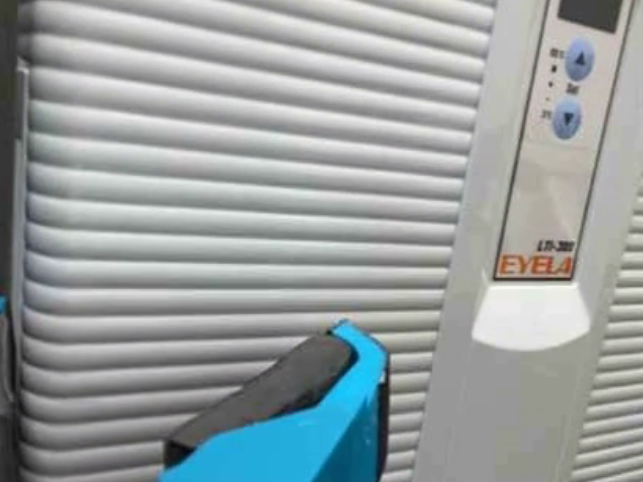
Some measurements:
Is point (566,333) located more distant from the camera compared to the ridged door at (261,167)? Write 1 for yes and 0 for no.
1

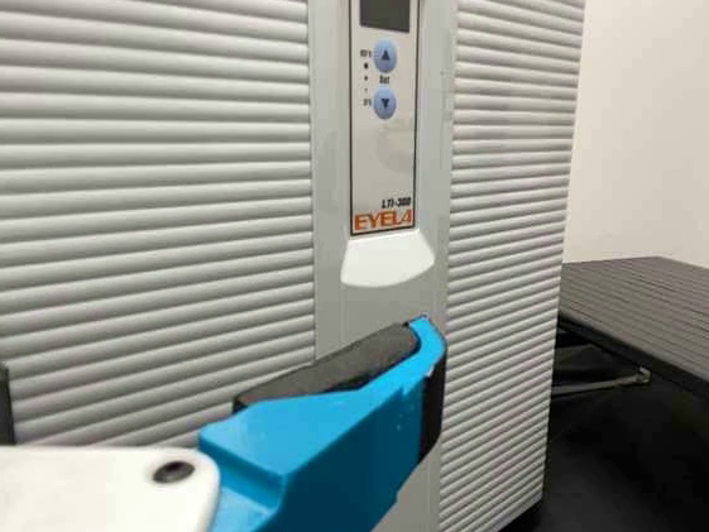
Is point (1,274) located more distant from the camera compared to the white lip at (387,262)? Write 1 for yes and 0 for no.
0

